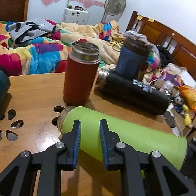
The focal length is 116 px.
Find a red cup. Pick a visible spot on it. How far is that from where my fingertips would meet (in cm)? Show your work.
Where the fingertips would meet: pixel (90, 124), depth ≈ 13.1 cm
Red cup: pixel (80, 75), depth ≈ 19.9 cm
Forward = object depth − fingertip depth = 19.9 − 13.1 = 6.8 cm
Right of the fingertips ≈ -1.8 cm
Down from the fingertips ≈ -6.7 cm
Straight-line distance = √(forward² + right² + down²) = √(6.8² + (-1.8)² + (-6.7)²) = 9.7 cm
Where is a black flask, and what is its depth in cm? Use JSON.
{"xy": [132, 90], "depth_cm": 26.8}
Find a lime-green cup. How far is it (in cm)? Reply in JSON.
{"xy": [128, 136], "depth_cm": 10.6}
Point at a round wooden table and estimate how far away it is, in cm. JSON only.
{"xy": [34, 92], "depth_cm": 25.1}
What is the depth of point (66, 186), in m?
0.130
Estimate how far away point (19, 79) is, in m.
0.268
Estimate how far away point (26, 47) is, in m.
0.446
